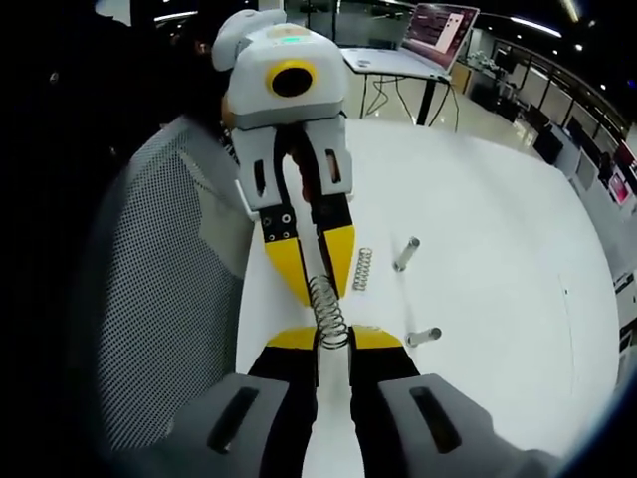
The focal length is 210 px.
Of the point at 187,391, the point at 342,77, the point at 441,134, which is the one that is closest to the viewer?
the point at 342,77

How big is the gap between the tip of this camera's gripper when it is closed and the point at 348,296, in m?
0.108

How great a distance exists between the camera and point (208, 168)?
23.3 centimetres

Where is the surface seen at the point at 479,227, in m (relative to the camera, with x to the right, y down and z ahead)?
(0.255, -0.016, 0.283)

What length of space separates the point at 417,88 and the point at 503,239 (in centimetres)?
363.4

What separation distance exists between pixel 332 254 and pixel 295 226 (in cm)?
3.0

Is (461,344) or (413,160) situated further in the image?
(413,160)

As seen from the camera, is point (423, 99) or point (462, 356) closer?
point (462, 356)

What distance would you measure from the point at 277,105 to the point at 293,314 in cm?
20.0

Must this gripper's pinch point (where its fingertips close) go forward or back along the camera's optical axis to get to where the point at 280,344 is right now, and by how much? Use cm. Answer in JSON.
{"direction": "back", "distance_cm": 3.9}

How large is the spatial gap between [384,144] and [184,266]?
0.413 metres

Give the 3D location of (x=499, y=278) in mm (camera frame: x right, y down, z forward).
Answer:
(259, 61, 232)

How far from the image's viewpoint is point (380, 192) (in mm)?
321

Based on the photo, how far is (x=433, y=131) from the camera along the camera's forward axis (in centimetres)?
44.4

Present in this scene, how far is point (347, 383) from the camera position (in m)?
0.176

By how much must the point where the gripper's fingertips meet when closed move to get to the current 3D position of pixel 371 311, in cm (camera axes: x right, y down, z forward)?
(4.7, 2.0, 9.5)

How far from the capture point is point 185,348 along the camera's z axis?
6.32 inches

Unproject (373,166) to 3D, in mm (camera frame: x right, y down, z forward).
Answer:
(87, -127, 358)

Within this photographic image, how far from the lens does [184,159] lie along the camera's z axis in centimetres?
19.6

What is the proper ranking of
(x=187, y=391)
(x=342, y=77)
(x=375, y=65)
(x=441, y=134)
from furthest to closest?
1. (x=441, y=134)
2. (x=375, y=65)
3. (x=187, y=391)
4. (x=342, y=77)

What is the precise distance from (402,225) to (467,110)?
3694 mm

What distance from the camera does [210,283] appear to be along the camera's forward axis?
0.736ft

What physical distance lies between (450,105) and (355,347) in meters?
3.692

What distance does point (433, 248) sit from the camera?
0.264 m

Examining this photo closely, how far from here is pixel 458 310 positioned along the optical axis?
0.213 metres

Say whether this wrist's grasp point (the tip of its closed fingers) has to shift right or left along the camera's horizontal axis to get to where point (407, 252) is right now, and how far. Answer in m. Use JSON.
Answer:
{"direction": "right", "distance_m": 0.083}

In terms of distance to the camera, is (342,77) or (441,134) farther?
(441,134)
